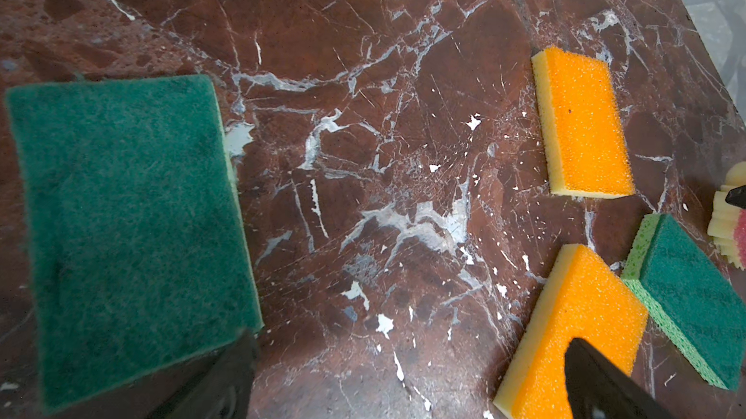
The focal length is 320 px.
If I'm looking through this camera, how far away is the orange sponge at pixel (578, 110)? Round it. Spell it out.
Answer: ten inches
Measure longest side of the orange sponge at pixel (578, 110). Round it. Spell it out.
Answer: five inches
Estimate the distance between the camera and the green sponge at pixel (147, 293). Round it. Spell it out.
Answer: five inches
